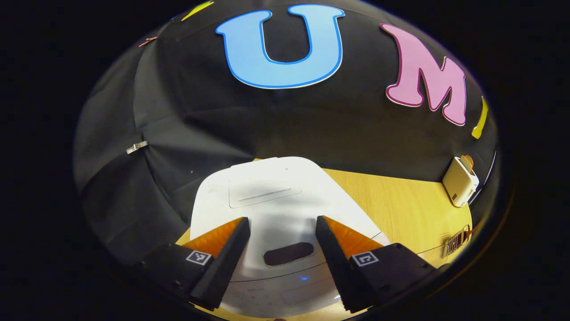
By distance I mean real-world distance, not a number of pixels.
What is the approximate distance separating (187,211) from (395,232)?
90.7 centimetres

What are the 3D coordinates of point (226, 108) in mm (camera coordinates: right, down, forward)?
(-191, -207, 404)

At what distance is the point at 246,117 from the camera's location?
42.1 cm

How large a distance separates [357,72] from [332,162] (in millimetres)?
353

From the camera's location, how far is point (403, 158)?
1.216ft

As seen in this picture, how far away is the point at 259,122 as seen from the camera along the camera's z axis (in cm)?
43.0

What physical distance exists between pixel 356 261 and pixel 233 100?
0.475 meters

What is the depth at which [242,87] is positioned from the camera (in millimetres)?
334

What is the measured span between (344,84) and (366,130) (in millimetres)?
160

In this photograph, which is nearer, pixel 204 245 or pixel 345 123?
pixel 204 245

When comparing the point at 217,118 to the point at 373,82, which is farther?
the point at 217,118

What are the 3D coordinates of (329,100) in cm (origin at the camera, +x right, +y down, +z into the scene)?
(11.2, -18.1, 31.4)

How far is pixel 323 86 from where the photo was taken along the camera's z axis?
286 millimetres

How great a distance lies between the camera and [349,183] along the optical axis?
19.06 inches

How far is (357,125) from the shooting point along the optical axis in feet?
1.130

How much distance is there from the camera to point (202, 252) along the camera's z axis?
0.076 m
